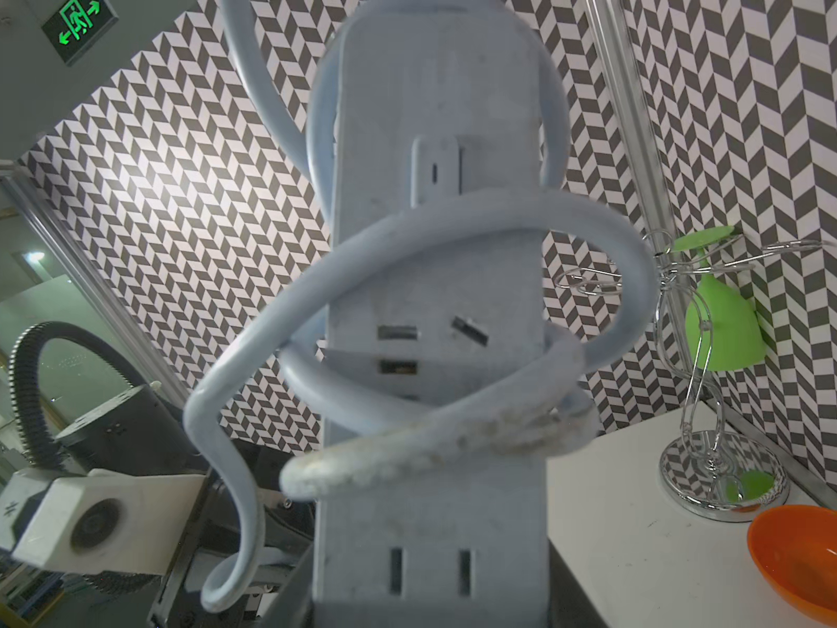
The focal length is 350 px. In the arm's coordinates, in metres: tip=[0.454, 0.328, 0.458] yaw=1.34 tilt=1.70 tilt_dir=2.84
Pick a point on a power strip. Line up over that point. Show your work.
Power strip: at (435, 287)
Spot straight below the gripper: (420, 527)
Error right in the picture ≈ 0.029 m
Error up in the picture ≈ -0.001 m
Picture right, in the arm's axes = (cos(yaw), sin(yaw)) = (cos(1.34), sin(1.34)) = (0.229, 0.973)
Picture up, in the arm's axes = (-sin(yaw), cos(yaw)) = (-0.973, 0.229)
Move = error right * picture right + error up * picture up = 0.029 * (0.229, 0.973) + (-0.001) * (-0.973, 0.229) = (0.008, 0.028) m
New position = tip + move = (0.454, 0.328) + (0.008, 0.028) = (0.462, 0.356) m
Distance to move = sqrt(0.008^2 + 0.028^2) = 0.029 m
Lined up already (within 0.02 m)? 0.029 >= 0.02, so no
